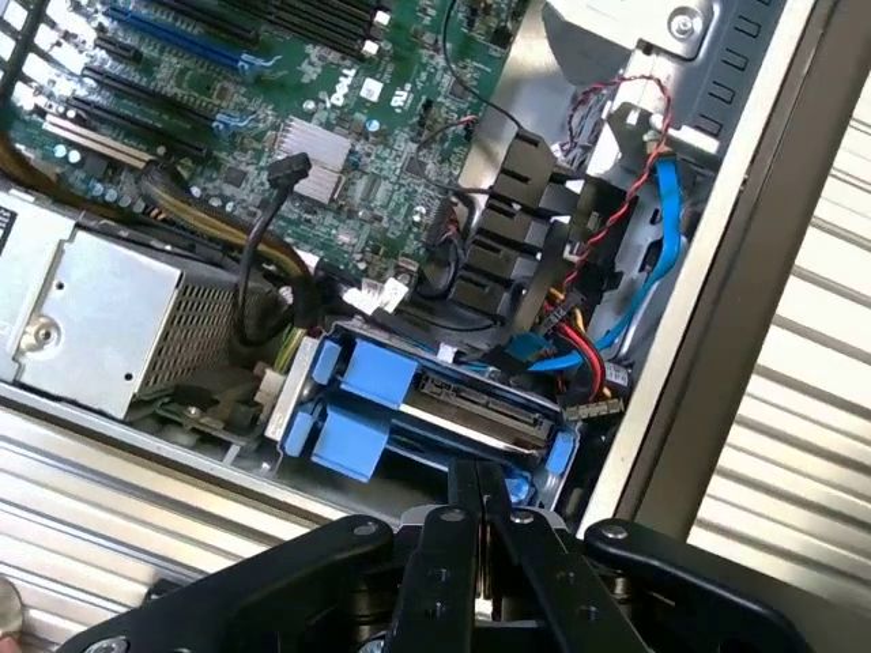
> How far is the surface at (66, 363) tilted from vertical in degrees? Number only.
89
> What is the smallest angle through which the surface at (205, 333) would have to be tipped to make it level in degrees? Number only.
90
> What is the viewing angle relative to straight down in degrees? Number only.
3
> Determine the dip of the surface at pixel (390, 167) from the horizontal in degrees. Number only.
2
